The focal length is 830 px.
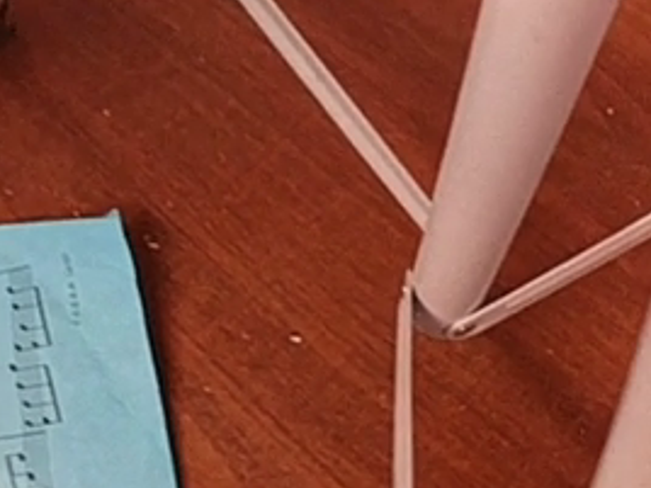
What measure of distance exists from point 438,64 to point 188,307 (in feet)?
0.409

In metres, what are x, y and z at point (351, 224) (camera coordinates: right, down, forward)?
(0.008, -0.006, 0.261)

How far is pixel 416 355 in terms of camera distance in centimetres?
24.2

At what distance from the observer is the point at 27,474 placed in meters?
0.221

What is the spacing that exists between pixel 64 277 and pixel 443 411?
119 millimetres

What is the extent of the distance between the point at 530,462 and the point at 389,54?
5.93 inches

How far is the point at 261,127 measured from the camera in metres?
0.276

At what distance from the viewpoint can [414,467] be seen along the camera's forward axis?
0.746 feet

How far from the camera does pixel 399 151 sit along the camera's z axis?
27.3 cm

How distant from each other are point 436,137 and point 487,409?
9.5 centimetres

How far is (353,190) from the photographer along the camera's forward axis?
0.266 meters

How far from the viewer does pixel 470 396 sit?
0.777ft

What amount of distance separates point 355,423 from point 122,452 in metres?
0.067

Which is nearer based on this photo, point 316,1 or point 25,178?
point 25,178

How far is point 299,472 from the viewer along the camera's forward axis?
0.743 ft

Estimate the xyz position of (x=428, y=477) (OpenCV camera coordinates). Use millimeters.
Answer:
(29, 66, 226)

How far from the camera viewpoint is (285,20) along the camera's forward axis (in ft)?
0.966

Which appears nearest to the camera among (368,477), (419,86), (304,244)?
(368,477)

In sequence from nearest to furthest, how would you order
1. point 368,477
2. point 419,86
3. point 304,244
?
point 368,477, point 304,244, point 419,86

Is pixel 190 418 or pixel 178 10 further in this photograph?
pixel 178 10

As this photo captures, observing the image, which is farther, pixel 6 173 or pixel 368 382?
pixel 6 173

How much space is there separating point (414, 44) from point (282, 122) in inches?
2.31

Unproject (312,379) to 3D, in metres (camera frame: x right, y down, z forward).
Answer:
(-0.004, 0.040, 0.239)
